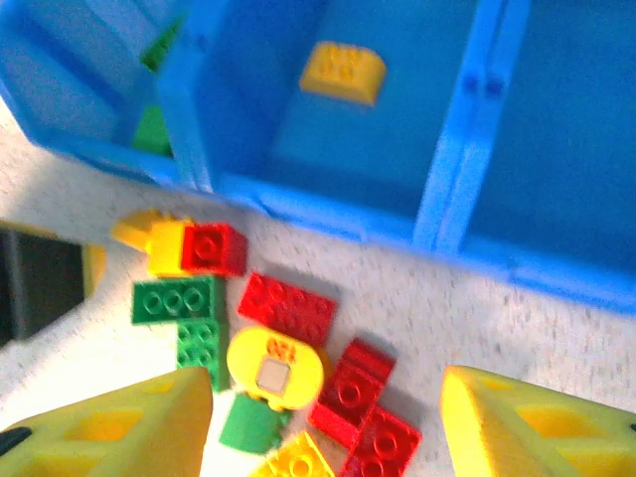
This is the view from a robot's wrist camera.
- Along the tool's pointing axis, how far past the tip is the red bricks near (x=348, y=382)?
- 11 cm
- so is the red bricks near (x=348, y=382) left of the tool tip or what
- No
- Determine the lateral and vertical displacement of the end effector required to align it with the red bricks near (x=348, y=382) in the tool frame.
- Right: 2 cm; down: 11 cm
